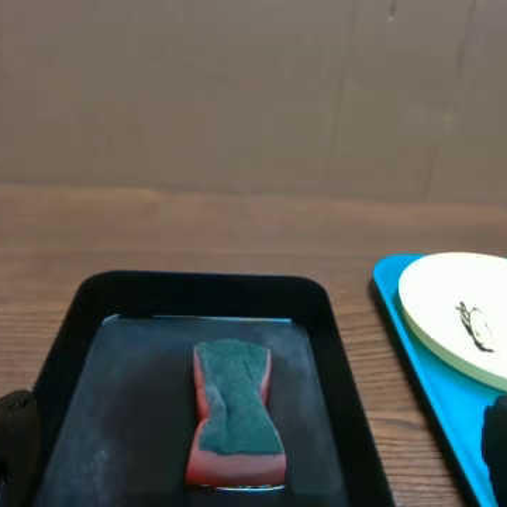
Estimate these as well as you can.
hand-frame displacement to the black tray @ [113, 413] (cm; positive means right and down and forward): (-9.5, 14.4, 14.3)
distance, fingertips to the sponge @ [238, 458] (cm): 16.4
